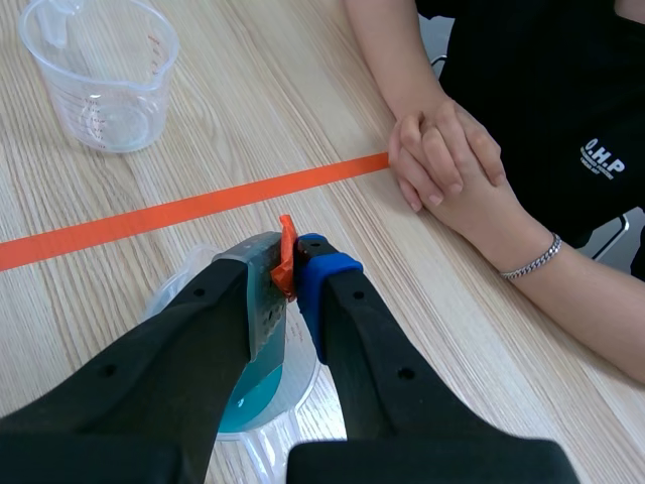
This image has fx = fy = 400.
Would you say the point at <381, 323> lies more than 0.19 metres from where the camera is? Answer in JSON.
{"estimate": false}
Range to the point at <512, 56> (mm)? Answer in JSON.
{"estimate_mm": 465}
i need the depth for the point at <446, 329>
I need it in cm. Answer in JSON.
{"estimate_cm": 36}
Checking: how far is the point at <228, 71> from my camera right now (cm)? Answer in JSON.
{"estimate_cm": 41}
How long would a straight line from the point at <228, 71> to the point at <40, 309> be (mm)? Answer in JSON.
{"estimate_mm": 284}
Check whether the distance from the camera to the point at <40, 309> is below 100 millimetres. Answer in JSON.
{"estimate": false}
